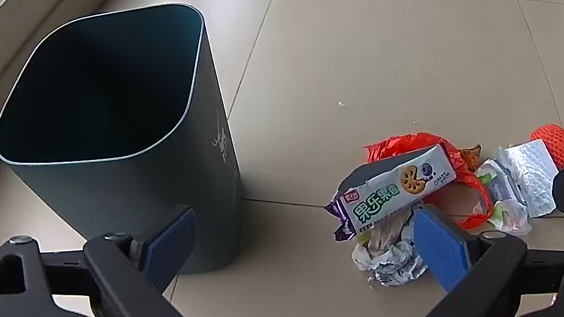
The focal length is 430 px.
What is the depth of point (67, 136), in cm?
49.3
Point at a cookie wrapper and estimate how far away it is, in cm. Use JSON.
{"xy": [366, 204], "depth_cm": 49.0}
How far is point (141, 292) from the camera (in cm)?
7.1
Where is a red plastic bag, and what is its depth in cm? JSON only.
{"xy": [398, 144], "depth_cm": 59.0}
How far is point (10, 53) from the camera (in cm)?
76.8
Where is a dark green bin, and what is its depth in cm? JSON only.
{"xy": [112, 120], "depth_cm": 56.1}
